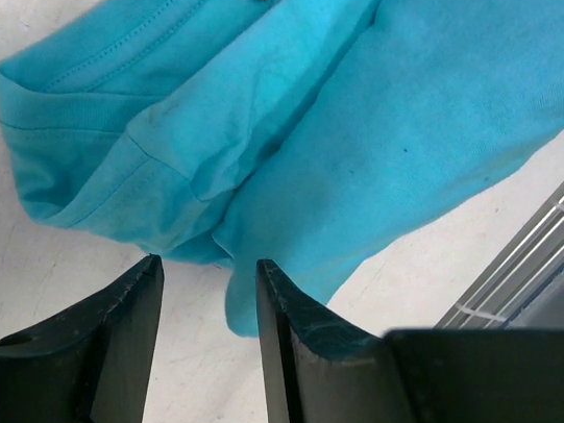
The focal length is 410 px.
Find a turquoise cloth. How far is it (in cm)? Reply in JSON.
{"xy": [203, 123], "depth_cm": 15.5}
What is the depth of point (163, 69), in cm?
16.3
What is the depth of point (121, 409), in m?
0.091
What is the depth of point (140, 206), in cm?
16.5
